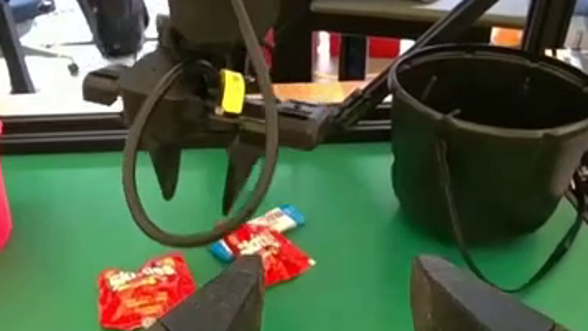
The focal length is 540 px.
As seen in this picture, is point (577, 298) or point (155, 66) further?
point (577, 298)

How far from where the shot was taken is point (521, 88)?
53.3cm

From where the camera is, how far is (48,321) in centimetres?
41.3

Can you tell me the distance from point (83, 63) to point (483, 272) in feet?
9.691

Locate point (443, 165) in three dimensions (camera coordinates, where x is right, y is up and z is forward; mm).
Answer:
(117, 0, 423)

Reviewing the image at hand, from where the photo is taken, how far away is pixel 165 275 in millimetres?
441

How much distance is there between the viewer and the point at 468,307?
0.078m

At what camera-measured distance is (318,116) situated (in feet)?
1.210

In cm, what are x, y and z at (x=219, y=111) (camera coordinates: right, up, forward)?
(-4.8, 3.5, 34.2)

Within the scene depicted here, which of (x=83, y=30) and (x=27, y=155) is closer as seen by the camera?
(x=27, y=155)

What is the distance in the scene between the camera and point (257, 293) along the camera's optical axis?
9.5cm

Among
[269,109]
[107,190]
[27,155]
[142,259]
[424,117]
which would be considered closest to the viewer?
[269,109]

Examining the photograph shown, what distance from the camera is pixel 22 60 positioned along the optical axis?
85.19 inches

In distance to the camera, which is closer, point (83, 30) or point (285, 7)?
point (285, 7)

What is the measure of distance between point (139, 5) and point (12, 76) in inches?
41.25

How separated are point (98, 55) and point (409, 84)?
2.915 meters

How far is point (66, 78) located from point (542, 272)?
2771mm

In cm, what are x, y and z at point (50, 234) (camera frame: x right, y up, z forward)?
(-23.8, -6.7, 50.5)

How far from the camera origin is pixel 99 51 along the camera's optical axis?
10.208 ft

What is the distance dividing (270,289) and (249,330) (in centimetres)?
36.3

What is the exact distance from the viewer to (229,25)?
0.296 m

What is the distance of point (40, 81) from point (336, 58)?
1881mm

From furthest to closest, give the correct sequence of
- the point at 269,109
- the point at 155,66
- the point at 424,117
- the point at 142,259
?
the point at 142,259
the point at 424,117
the point at 155,66
the point at 269,109
